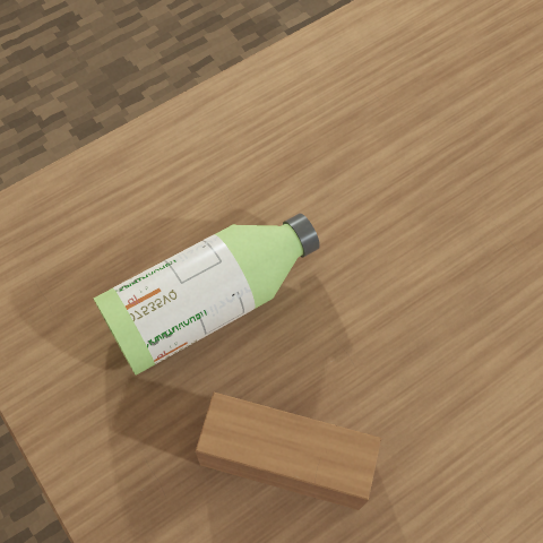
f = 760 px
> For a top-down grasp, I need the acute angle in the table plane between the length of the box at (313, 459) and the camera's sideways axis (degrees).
about 15°
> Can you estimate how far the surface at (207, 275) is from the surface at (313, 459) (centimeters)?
about 13.9 centimetres
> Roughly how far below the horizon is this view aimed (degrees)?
about 65°
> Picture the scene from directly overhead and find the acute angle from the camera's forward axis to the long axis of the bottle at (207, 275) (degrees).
about 56°
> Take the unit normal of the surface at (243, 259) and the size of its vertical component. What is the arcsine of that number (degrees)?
about 76°
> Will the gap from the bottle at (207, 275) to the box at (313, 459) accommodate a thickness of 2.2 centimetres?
yes
